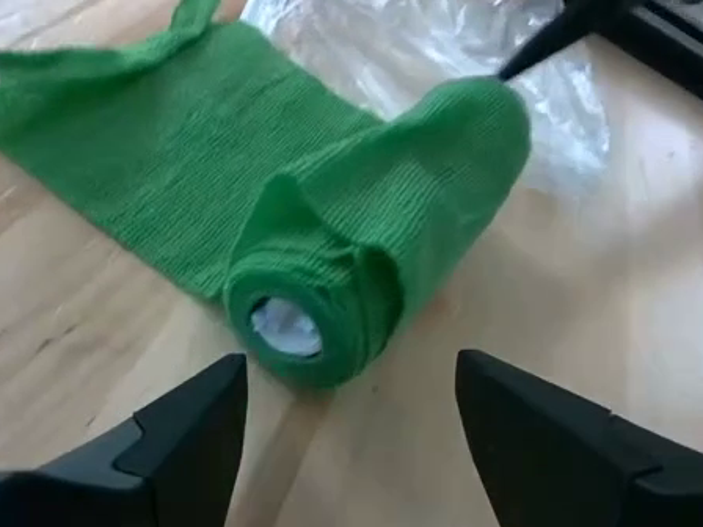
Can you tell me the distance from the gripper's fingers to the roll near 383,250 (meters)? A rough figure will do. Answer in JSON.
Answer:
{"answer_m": 0.03}
